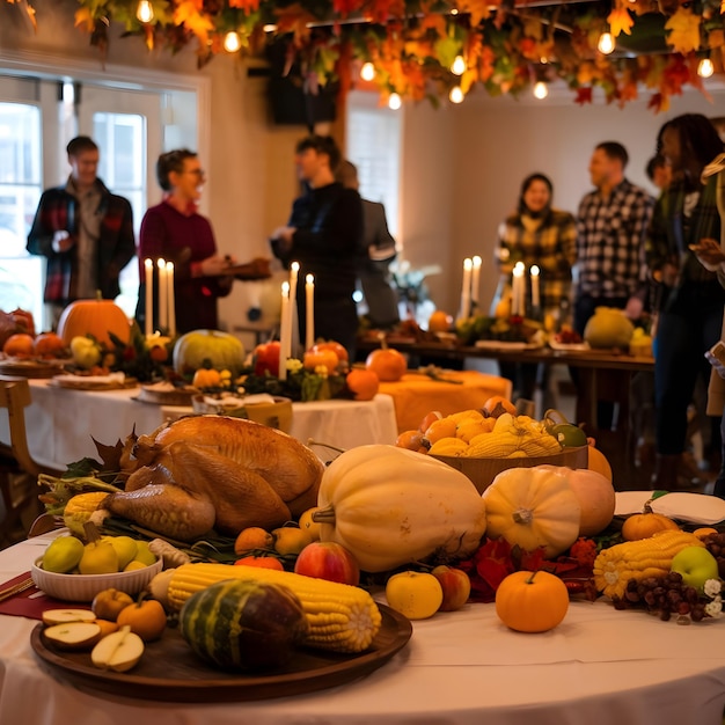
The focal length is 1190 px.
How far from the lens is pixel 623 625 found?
1545 millimetres

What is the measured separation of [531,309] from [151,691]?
15.8ft

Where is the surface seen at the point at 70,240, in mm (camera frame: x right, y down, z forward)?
(-1507, -630, 6129)

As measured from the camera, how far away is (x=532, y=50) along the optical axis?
632 centimetres

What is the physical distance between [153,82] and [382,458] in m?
5.57

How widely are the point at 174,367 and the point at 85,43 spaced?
3204mm

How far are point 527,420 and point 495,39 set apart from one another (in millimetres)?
4804

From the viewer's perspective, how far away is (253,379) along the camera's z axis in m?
3.59

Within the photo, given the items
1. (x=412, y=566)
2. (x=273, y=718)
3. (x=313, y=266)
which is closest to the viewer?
(x=273, y=718)

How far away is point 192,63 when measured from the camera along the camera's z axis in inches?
278

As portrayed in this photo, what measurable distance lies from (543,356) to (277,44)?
3109 millimetres

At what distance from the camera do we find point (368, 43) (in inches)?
261

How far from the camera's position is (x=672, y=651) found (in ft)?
4.79

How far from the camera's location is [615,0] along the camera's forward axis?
5430 mm

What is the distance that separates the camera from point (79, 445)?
3.85 m

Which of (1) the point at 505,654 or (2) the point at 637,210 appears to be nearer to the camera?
(1) the point at 505,654

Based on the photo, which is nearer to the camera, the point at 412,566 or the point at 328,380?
the point at 412,566

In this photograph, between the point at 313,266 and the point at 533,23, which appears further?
the point at 533,23

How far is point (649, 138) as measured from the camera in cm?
964

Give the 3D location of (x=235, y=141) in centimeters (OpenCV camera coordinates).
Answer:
(-79, -138, 743)

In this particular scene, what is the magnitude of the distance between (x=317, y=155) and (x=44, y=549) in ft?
11.7

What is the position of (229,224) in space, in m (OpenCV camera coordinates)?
(-0.83, -0.87, 7.45)

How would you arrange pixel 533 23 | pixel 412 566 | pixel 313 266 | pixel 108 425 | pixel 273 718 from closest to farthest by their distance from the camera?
pixel 273 718
pixel 412 566
pixel 108 425
pixel 313 266
pixel 533 23
